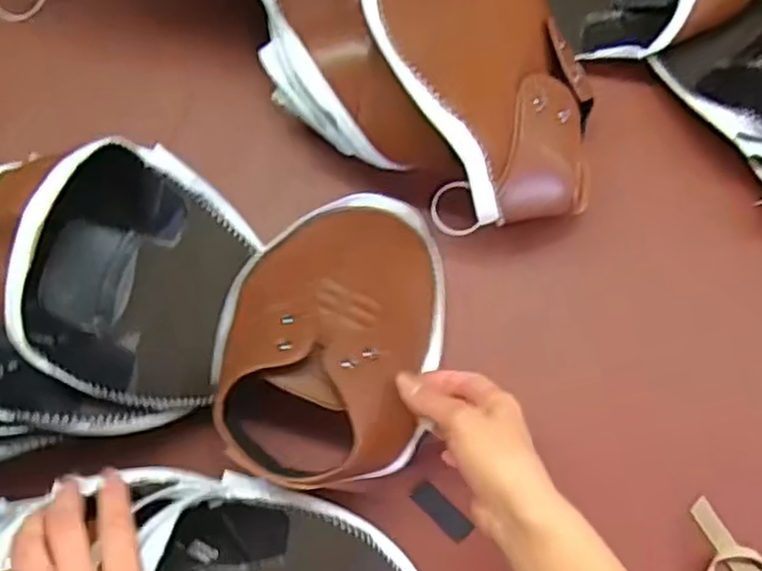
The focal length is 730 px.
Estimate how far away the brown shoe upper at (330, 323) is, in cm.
56.5
